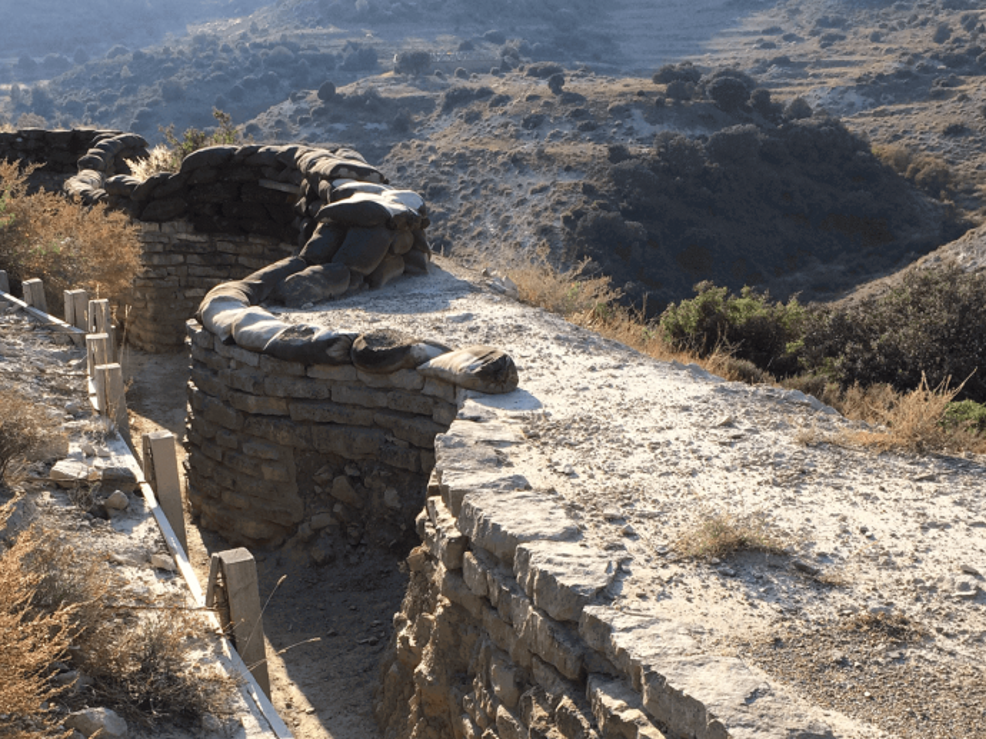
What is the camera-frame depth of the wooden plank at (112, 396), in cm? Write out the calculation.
Opposite edges: (113, 362), (125, 440)
Physical size across the view ≈ 42.9 cm
Apparent size = sqrt((125 - 113)^2 + (440 - 362)^2) = 79 px
Focal length ≈ 1030 px
Distance from the camera = focal length * physical size / apparent size = 1030 * 42.9 / 79 = 559.3 cm
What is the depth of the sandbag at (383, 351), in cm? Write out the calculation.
Opposite edges: (353, 342), (416, 342)
Physical size across the view ≈ 36.3 cm
Apparent size = 416 - 353 = 63 px
Distance from the camera = focal length * physical size / apparent size = 1030 * 36.3 / 63 = 593.5 cm
